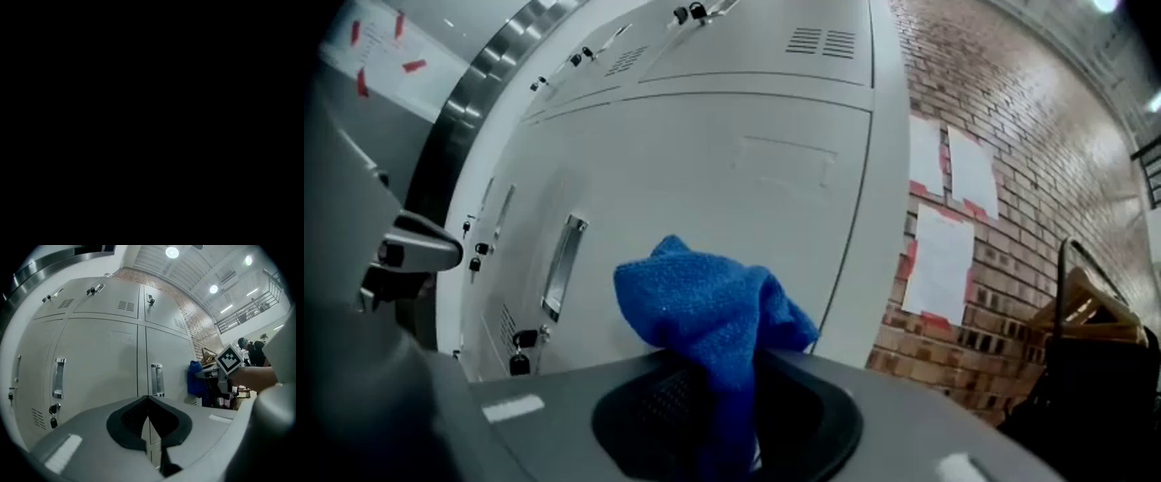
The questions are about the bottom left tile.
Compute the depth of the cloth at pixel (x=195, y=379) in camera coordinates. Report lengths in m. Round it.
Its depth is about 0.26 m.
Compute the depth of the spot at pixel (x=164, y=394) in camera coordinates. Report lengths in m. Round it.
Its depth is about 0.21 m.
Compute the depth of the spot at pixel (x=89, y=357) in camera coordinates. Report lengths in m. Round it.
Its depth is about 0.15 m.
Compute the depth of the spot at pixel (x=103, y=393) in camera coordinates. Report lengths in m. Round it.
Its depth is about 0.15 m.
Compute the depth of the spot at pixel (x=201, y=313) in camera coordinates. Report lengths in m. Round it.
Its depth is about 2.33 m.
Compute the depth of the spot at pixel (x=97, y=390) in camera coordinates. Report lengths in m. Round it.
Its depth is about 0.14 m.
